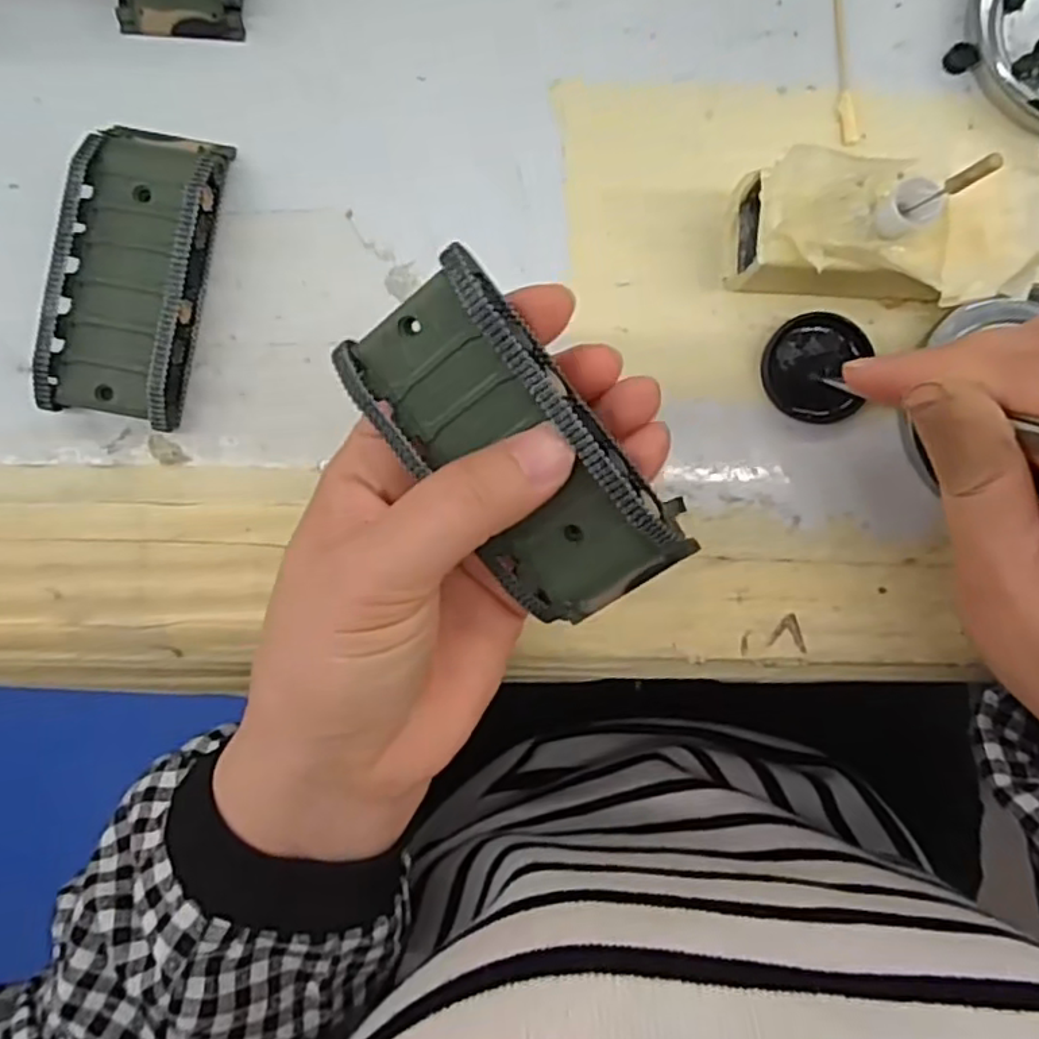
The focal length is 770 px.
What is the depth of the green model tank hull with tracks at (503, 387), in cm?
19.0
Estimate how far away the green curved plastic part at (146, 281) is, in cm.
25.4
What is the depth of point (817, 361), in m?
0.25
